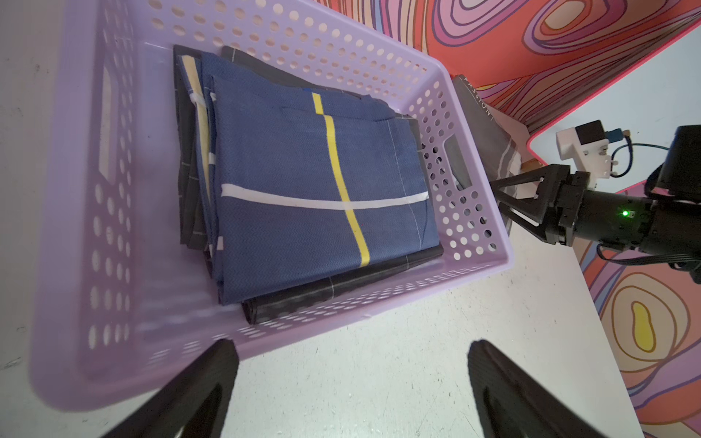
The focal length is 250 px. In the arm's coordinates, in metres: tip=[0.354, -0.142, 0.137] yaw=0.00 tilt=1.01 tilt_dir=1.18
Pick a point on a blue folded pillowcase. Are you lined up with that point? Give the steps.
Blue folded pillowcase: at (303, 190)
Spot straight below the gripper: (270, 346)
Error right in the image ≈ 0.001 m
Error up in the image ≈ 0.108 m
Image right, in the arm's axes = (cos(yaw), sin(yaw)) = (cos(0.00), sin(0.00)) = (1.000, 0.000)
Image up, in the arm's axes = (-sin(yaw), cos(yaw)) = (0.000, 1.000)
Move = error right · image right + error up · image up = 0.001 · (1.000, 0.000) + 0.108 · (0.000, 1.000) = (0.001, 0.108) m
New position = tip + move = (0.354, -0.142) + (0.001, 0.108) = (0.355, -0.034) m
Distance to move = √(0.001² + 0.108²) = 0.108 m
Lined up (within 0.02 m)? 0.108 ≥ 0.02, so no
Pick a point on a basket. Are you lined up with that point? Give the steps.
Basket: at (303, 41)
Spot straight below the gripper: (270, 346)
Error right in the image ≈ -0.016 m, after correcting for the viewing angle (in raw pixels, the point is right of the landing spot)
Error up in the image ≈ 0.258 m
Image right, in the arm's axes = (cos(yaw), sin(yaw)) = (cos(0.00), sin(0.00)) = (1.000, 0.000)
Image up, in the arm's axes = (-sin(yaw), cos(yaw)) = (0.000, 1.000)
Move = error right · image right + error up · image up = -0.016 · (1.000, 0.000) + 0.258 · (0.000, 1.000) = (-0.016, 0.258) m
New position = tip + move = (0.354, -0.142) + (-0.016, 0.258) = (0.338, 0.116) m
Distance to move = √((-0.016)² + 0.258²) = 0.258 m
Lined up (within 0.02 m)? 0.258 ≥ 0.02, so no
